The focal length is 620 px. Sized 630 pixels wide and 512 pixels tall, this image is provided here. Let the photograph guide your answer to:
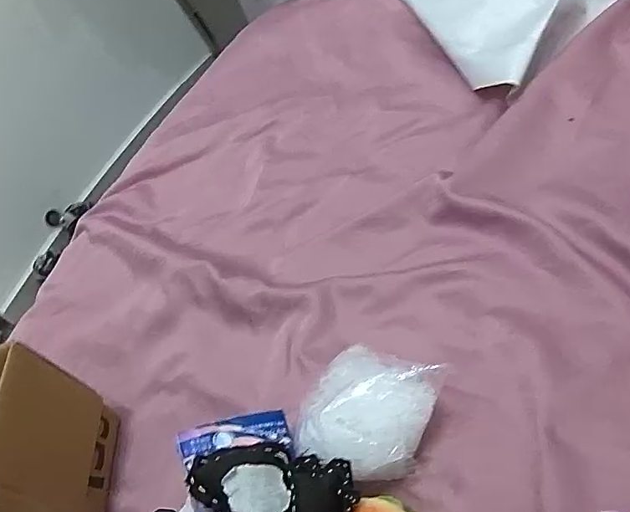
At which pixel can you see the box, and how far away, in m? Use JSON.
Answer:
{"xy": [33, 466], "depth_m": 0.303}

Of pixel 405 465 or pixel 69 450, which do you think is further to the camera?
pixel 69 450

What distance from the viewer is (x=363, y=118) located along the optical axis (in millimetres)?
449

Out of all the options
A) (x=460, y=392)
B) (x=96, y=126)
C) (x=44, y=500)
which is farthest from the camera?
(x=96, y=126)

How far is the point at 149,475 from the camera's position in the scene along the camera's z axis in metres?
0.337

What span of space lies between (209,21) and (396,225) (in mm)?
1462

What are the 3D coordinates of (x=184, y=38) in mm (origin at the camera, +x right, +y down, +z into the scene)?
(-368, -613, 1649)

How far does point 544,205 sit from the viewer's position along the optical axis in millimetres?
315

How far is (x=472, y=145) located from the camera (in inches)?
14.82

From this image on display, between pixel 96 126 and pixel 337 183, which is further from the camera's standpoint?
pixel 96 126

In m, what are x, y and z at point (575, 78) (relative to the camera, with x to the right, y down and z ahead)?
(0.160, -0.119, 0.364)

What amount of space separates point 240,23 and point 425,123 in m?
1.299

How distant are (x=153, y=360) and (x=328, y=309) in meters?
0.132

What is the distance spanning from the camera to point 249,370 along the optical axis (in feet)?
1.130

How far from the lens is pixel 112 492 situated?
0.348m

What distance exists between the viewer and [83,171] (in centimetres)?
150.9

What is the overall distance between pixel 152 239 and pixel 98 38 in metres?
1.206

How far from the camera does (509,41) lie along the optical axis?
395mm
